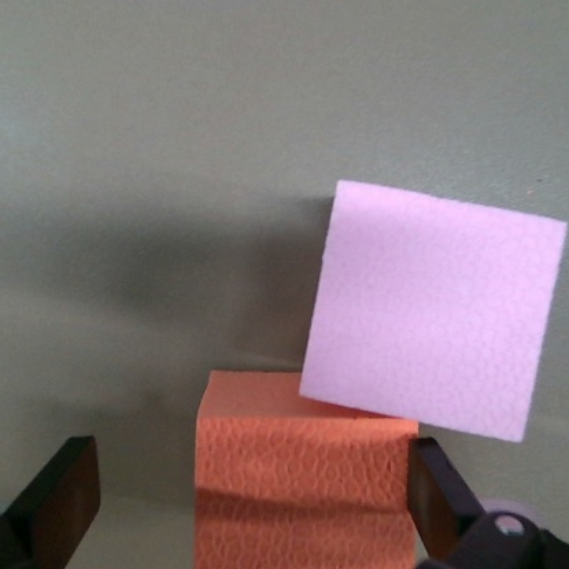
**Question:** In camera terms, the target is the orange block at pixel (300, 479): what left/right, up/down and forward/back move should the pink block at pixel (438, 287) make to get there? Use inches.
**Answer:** left by 1.4 inches, then down by 2.0 inches, then forward by 0.1 inches

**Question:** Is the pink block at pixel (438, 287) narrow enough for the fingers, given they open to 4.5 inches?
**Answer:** yes

